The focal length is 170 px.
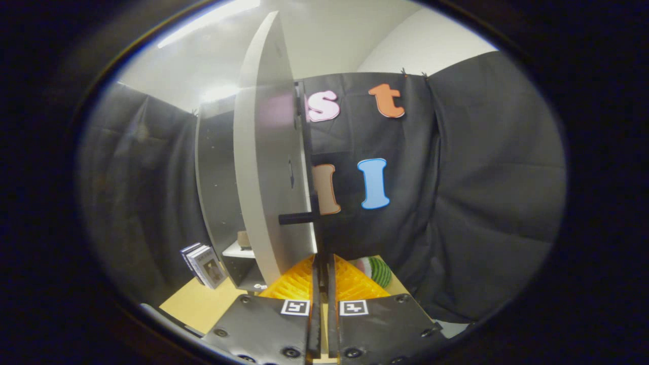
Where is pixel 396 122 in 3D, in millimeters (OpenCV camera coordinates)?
(389, -438, 824)

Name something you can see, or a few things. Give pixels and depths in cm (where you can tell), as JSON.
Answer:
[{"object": "white shoe cabinet", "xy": [215, 173], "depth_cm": 51.2}, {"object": "long black handle bar", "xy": [309, 152]}, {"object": "short black peg", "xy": [296, 219]}, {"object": "white shelf", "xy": [238, 250], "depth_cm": 49.4}, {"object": "wooden table", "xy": [203, 304]}]

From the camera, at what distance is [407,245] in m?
0.949

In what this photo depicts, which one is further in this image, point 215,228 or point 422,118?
point 422,118

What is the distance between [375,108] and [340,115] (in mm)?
211

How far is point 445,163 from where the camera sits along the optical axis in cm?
76.9

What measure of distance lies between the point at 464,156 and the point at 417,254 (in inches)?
31.52

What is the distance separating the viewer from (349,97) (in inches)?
33.20

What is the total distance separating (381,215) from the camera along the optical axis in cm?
94.6

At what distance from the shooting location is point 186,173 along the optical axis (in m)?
0.834

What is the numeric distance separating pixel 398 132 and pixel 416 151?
6.22 inches

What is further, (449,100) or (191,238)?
(191,238)

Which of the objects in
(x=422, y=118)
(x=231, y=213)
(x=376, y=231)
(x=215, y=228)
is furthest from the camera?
(x=376, y=231)

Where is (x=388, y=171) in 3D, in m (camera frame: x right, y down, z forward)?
(0.338, -0.117, 0.891)

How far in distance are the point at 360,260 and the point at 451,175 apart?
712 mm

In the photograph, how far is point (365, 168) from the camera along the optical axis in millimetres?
906

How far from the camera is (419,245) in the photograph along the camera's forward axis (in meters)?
0.960

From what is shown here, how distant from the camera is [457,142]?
655 mm
